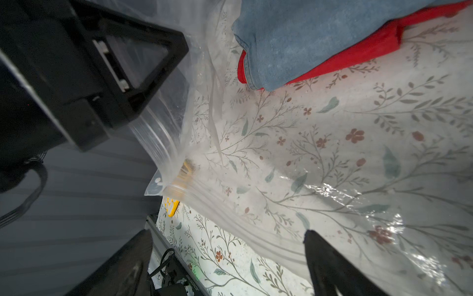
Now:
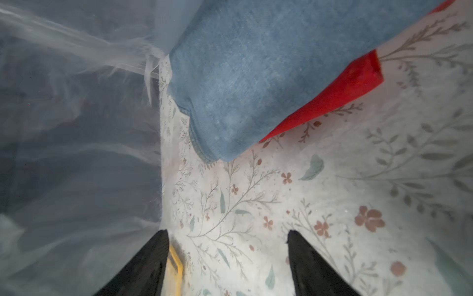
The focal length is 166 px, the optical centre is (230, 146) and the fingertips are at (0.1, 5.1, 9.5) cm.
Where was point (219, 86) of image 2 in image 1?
[288, 26]
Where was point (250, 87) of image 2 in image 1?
[314, 28]
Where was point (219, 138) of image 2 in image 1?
[272, 65]
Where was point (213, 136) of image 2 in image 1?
[267, 64]
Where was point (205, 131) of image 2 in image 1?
[260, 60]
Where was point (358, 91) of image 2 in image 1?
[382, 49]
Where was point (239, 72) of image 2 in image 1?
[309, 18]
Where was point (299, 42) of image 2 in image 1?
[361, 2]
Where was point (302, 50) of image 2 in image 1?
[361, 7]
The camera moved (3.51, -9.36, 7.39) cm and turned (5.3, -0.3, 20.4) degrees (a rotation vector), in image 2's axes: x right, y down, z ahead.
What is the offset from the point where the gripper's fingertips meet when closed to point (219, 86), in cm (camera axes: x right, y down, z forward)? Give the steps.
In image 1: (288, 26)
Lens distortion: small, but non-square pixels can throw off triangulation
Estimated depth ~ 16.3 cm
Right of the camera ~ -1.1 cm
Down from the camera ~ -5.4 cm
From the fingertips = (right, down, depth) - fingertips = (-1.1, -5.4, 16.3) - (0.1, 5.1, 9.5) = (-1.2, -10.5, 6.8) cm
Would the fingertips close on that exact spot? no
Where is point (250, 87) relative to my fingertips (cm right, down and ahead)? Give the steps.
In image 1: (314, 28)
Lens distortion: small, but non-square pixels can throw off triangulation
Estimated depth ~ 13.4 cm
Right of the camera ~ 1.6 cm
Down from the camera ~ -4.4 cm
From the fingertips = (right, down, depth) - fingertips = (1.6, -4.4, 13.4) - (0.1, 5.1, 9.5) = (1.5, -9.5, 3.9) cm
Would the fingertips close on that exact spot? no
